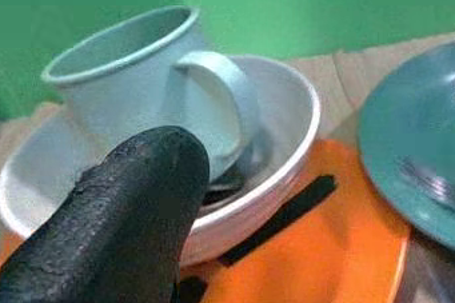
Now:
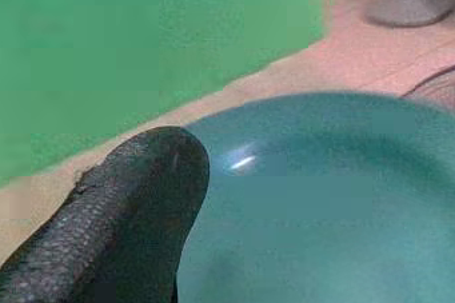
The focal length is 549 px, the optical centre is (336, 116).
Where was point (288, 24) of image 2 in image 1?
out of view
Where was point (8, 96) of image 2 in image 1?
out of view
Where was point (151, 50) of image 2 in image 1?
out of view
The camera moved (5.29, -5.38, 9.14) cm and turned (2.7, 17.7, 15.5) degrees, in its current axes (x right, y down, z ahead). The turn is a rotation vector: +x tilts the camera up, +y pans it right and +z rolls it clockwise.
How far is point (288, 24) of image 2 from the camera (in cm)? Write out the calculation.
Match in image 1: out of view, so can't triangulate
Depth: about 40.2 cm
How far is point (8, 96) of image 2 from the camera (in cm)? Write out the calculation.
Match in image 1: out of view, so can't triangulate
Depth: about 32.2 cm
